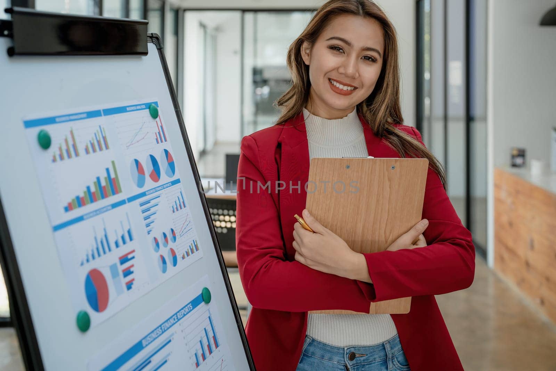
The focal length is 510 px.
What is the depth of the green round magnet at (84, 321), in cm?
68.6
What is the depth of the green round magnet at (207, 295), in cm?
97.8
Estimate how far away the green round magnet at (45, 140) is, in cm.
67.2
